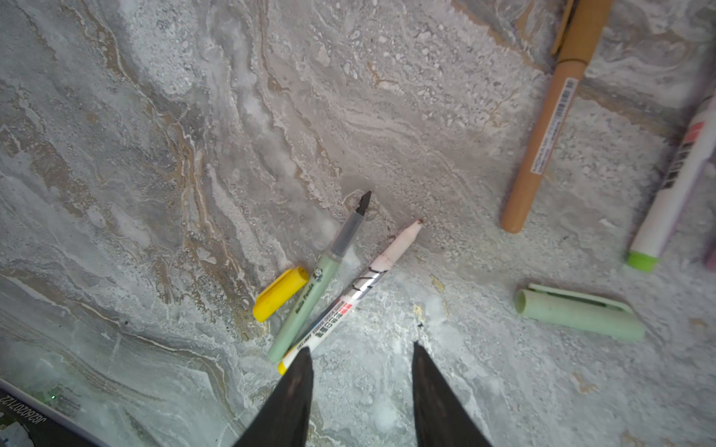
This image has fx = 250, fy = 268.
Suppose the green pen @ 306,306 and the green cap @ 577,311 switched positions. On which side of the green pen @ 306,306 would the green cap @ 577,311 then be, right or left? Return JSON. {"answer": "left"}
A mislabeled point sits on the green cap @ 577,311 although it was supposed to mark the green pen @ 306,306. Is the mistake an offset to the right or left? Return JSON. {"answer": "right"}
